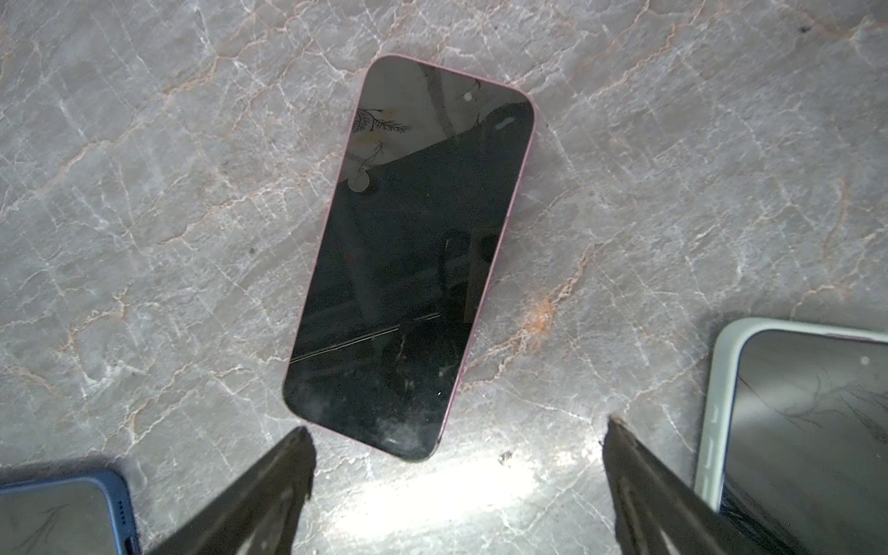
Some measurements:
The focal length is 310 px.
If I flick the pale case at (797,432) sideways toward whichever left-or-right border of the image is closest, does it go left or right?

Right

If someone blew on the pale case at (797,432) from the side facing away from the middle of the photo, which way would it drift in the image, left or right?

Left

